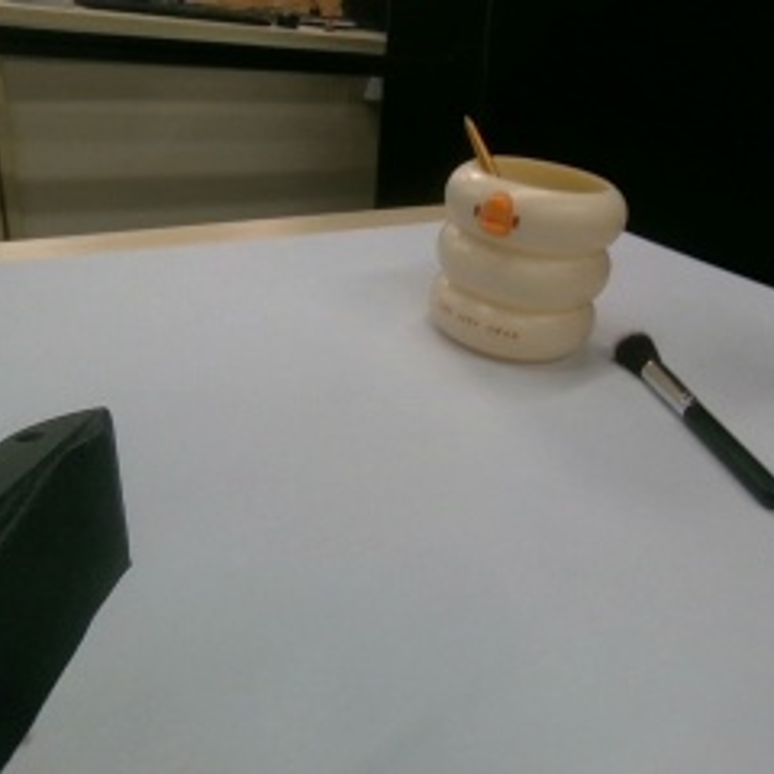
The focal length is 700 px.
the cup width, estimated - 9.8 centimetres.
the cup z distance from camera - 36.2 centimetres.
